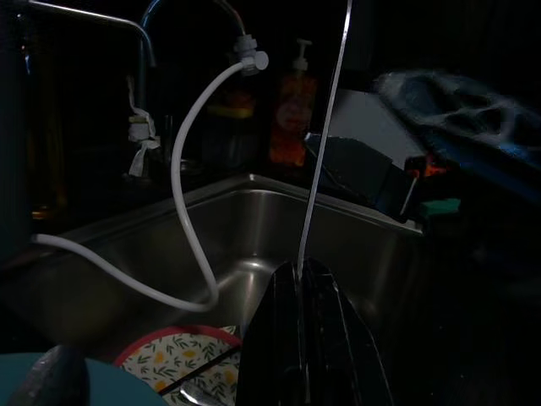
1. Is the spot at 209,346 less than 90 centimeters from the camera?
Yes.
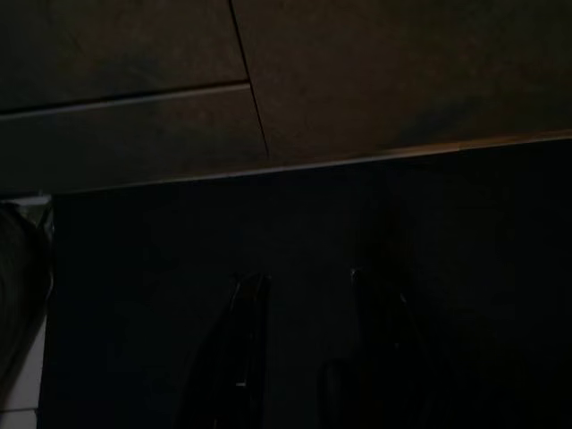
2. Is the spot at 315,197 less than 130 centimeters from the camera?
Yes.
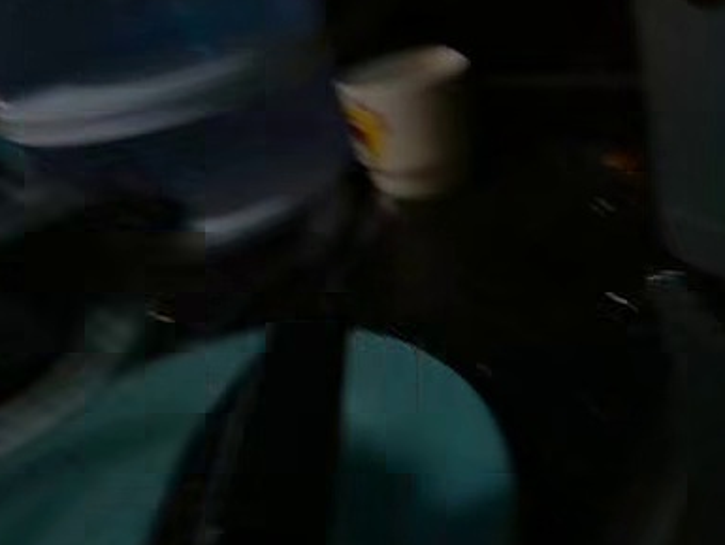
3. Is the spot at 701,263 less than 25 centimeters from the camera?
No.
